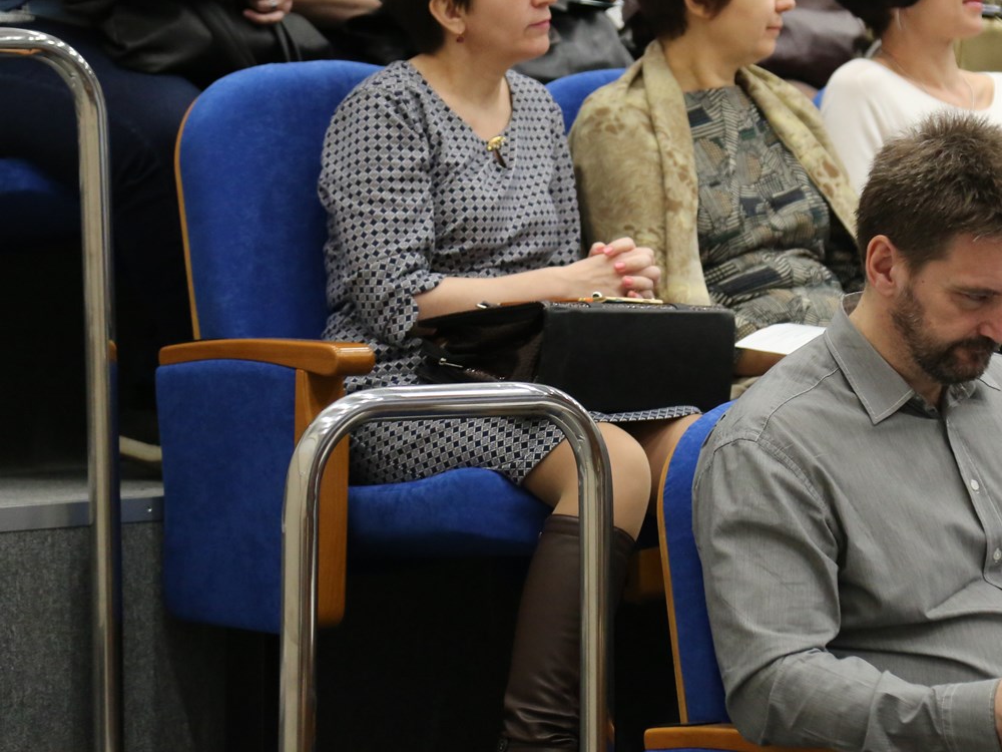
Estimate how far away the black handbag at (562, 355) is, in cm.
460.5
